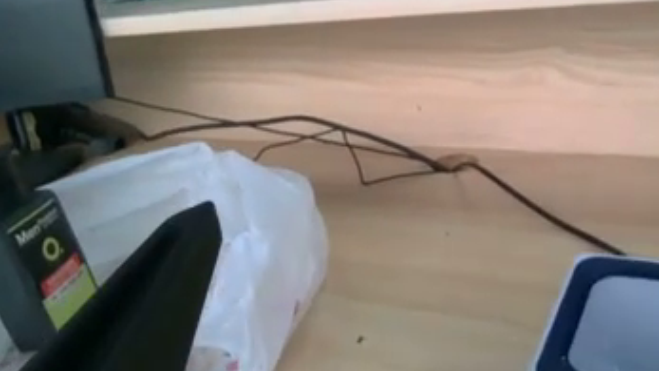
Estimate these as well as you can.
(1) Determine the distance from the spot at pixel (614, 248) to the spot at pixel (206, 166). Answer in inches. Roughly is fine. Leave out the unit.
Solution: 13
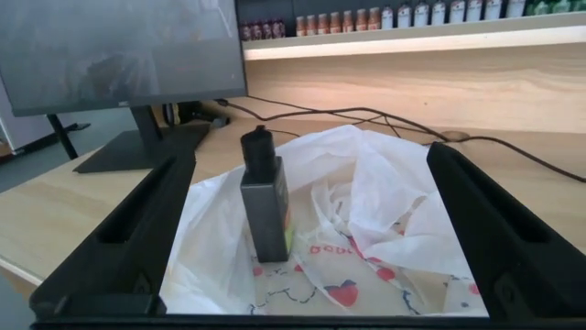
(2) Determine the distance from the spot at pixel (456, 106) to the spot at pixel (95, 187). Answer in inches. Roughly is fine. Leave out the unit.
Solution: 26
